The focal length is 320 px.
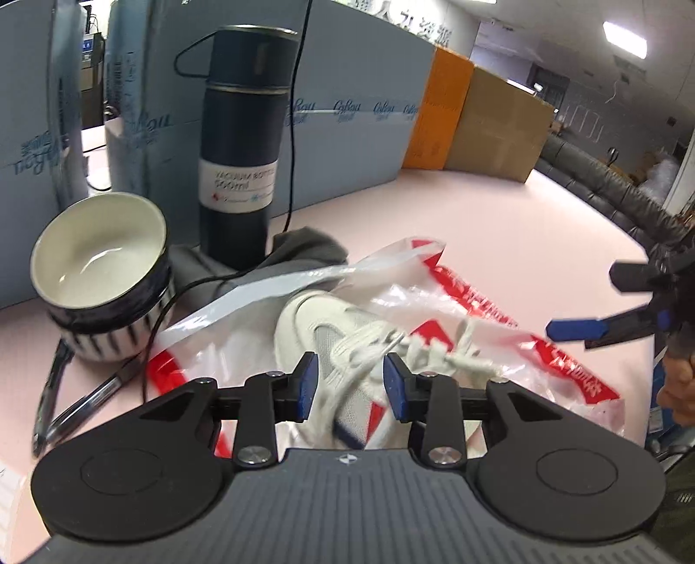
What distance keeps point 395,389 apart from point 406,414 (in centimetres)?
1.5

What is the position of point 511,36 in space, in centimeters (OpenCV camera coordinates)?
(312.6, -470.9, 426.8)

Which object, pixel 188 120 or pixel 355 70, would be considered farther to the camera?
pixel 355 70

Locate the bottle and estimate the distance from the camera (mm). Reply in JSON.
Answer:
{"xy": [241, 143], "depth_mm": 214}

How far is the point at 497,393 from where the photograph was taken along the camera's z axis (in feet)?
0.285

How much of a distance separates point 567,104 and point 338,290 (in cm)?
720.7

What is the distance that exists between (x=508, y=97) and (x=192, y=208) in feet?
2.664

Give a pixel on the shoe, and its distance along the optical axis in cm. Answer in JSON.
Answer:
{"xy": [329, 342], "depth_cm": 20.6}

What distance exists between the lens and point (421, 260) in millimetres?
365

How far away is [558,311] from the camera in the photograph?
0.391 meters

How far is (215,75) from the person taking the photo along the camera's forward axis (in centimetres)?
18.2

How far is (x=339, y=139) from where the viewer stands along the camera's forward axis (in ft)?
1.346

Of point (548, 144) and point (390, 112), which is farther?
point (548, 144)

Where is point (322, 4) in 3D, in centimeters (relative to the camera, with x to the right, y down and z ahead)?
(-2.7, -29.5, 24.8)

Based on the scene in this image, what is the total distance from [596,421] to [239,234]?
1.237ft

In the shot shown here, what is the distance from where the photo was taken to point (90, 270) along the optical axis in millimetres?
202

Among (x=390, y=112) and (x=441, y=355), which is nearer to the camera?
(x=441, y=355)

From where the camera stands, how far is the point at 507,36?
14.295 ft

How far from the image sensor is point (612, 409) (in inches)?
8.85
